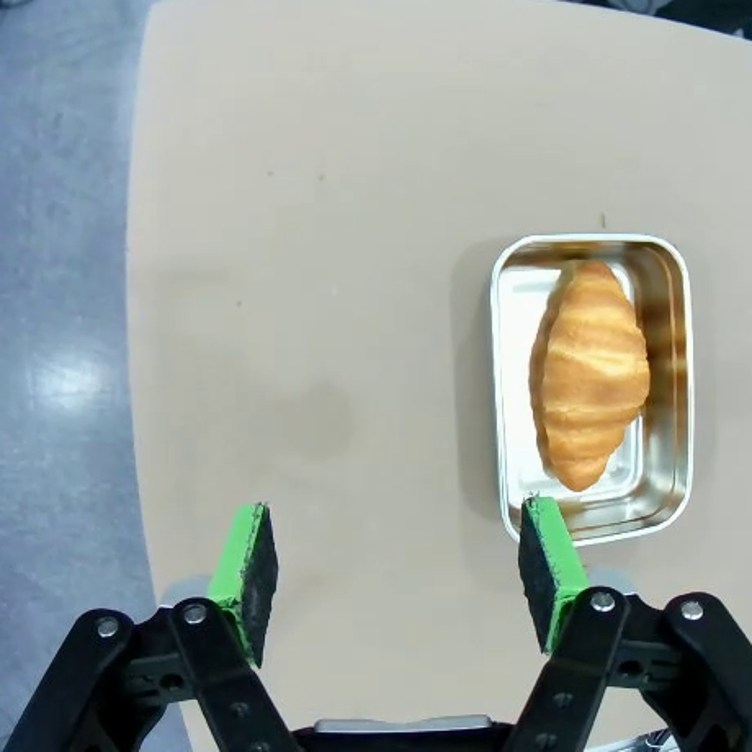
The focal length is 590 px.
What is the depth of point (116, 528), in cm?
118.5
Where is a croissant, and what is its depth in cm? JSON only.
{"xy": [589, 368], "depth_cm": 34.6}
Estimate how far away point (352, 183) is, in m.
0.362
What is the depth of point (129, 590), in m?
1.199
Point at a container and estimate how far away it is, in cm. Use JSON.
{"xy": [640, 494], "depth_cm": 39.0}
